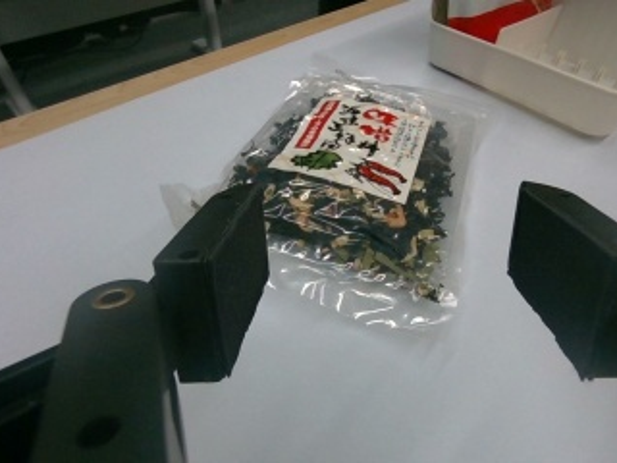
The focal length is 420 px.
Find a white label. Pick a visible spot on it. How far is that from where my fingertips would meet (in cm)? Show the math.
Where the fingertips would meet: at (382, 213), depth ≈ 10.8 cm
White label: at (353, 147), depth ≈ 31.9 cm
Forward = object depth − fingertip depth = 31.9 − 10.8 = 21.1 cm
Right of the fingertips ≈ -1.3 cm
Down from the fingertips ≈ -6.0 cm
Total distance = √(forward² + right² + down²) = √(21.1² + (-1.3)² + (-6.0)²) = 22.0 cm
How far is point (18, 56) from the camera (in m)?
1.670
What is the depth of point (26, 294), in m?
0.242
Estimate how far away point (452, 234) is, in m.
0.282
